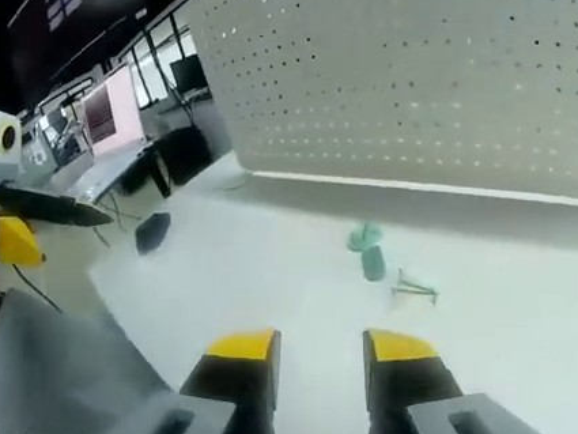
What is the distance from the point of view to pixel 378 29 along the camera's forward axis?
27.2 cm

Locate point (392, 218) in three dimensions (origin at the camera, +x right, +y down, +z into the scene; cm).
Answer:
(13.3, 0.3, 35.6)

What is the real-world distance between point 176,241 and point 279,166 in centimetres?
23.4

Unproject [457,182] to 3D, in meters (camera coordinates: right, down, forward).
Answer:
(0.227, -0.043, 0.340)

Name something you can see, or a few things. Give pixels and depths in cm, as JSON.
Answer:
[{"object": "upright pegboard", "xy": [463, 52], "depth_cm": 23.3}]

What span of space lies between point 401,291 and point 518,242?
0.15 meters

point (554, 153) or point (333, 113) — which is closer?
point (554, 153)

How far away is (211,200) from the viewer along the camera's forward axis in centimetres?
56.6

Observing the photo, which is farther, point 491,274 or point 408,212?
point 408,212

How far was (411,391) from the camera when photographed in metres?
0.07

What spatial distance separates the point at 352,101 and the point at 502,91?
0.20 metres

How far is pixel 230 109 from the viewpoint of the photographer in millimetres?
509

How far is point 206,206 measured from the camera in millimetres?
553

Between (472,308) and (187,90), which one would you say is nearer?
(472,308)

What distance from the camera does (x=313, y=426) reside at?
185mm

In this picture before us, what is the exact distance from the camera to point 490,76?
0.23 metres

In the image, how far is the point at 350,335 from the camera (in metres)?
0.25

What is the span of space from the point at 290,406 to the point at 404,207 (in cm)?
28.2
